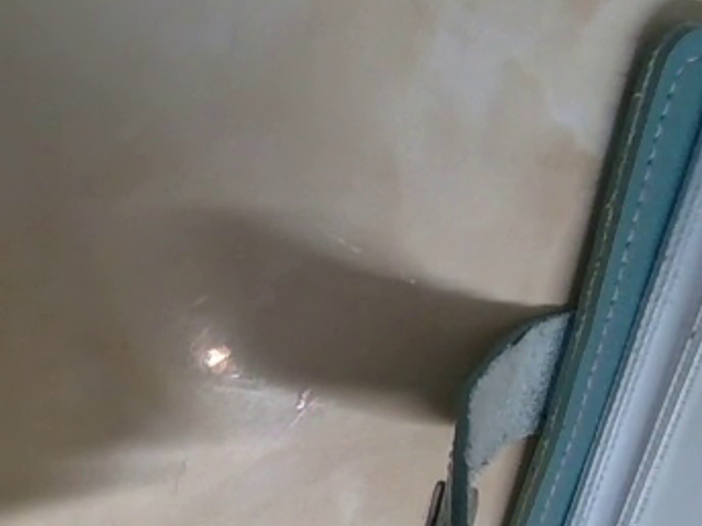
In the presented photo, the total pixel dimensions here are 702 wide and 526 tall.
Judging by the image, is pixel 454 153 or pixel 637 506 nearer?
pixel 454 153

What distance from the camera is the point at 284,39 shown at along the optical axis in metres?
0.09

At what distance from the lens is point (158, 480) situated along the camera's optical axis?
0.10m

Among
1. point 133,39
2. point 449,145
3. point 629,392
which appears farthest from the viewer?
point 629,392

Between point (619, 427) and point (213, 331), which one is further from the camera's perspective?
point (619, 427)

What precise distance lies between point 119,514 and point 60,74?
58 mm

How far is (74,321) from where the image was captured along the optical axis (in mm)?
91

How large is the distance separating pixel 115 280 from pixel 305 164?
26 millimetres

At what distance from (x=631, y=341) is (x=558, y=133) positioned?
0.116 feet

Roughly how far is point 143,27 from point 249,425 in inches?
2.10

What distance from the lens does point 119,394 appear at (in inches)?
3.83

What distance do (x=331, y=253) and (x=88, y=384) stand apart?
35mm

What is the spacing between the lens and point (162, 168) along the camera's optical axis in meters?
0.09

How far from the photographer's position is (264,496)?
114 mm

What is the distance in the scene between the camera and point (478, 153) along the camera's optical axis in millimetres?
109

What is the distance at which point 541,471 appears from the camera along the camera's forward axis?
0.433 feet

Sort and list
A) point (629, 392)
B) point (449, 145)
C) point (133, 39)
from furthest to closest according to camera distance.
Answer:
point (629, 392) > point (449, 145) > point (133, 39)

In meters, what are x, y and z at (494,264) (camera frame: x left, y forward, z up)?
(-0.020, 0.117, 0.000)

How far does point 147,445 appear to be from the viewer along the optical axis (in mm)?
102

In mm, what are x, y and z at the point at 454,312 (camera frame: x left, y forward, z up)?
(-14, 117, -7)

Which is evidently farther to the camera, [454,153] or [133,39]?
[454,153]

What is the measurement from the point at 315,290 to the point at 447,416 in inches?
1.36

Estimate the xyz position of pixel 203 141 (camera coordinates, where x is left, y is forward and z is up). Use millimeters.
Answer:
(17, 91, 14)
